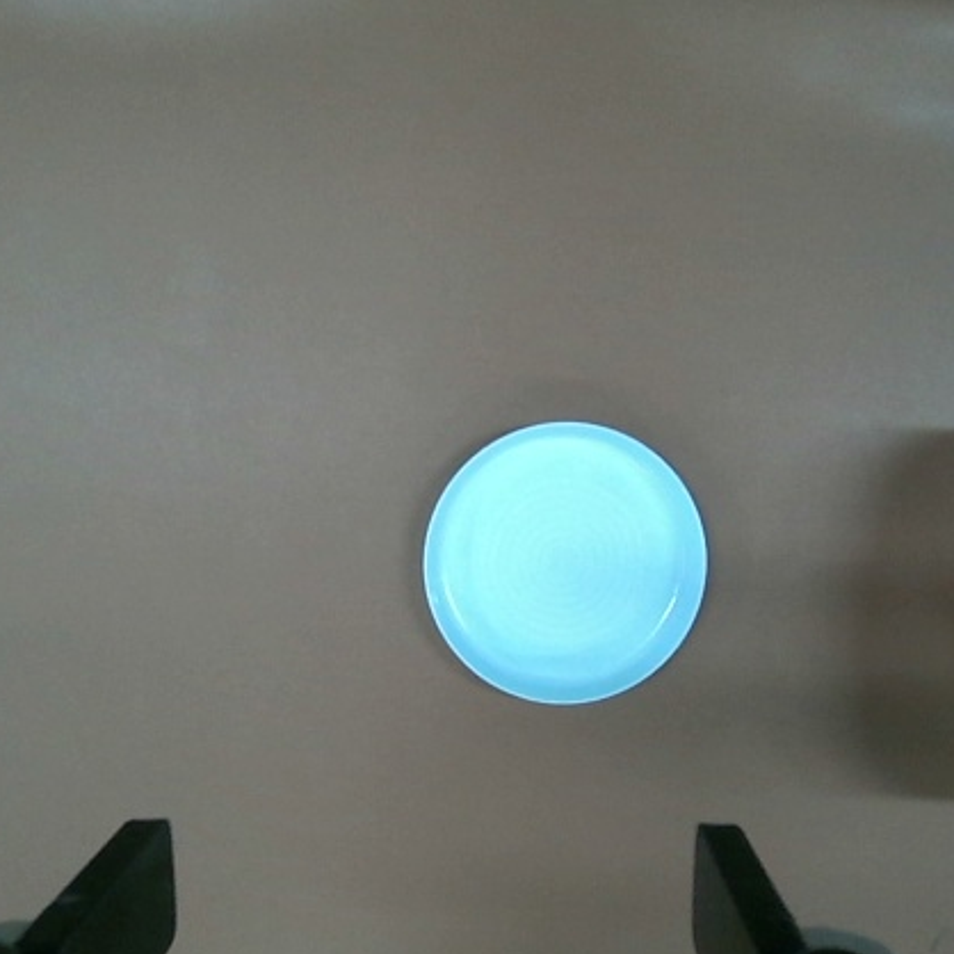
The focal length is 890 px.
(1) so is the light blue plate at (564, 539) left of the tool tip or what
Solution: nope
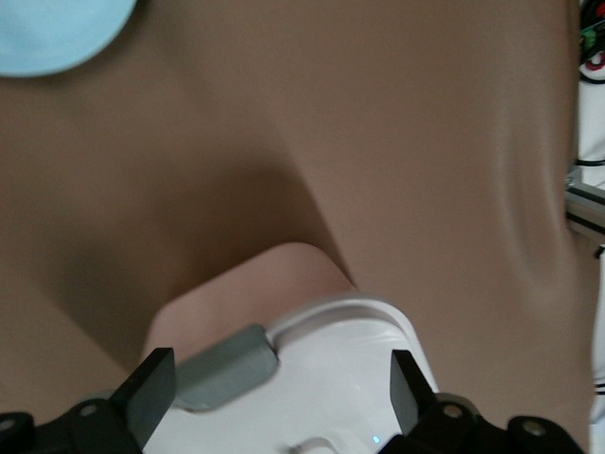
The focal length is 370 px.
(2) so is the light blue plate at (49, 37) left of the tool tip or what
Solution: yep
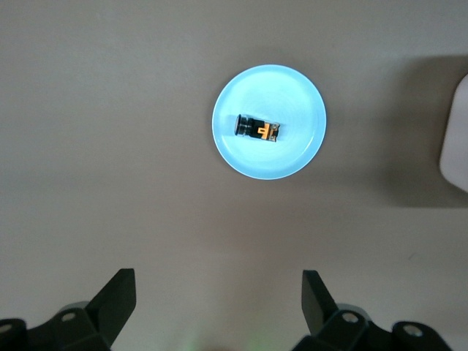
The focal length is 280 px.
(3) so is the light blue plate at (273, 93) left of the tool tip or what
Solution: nope
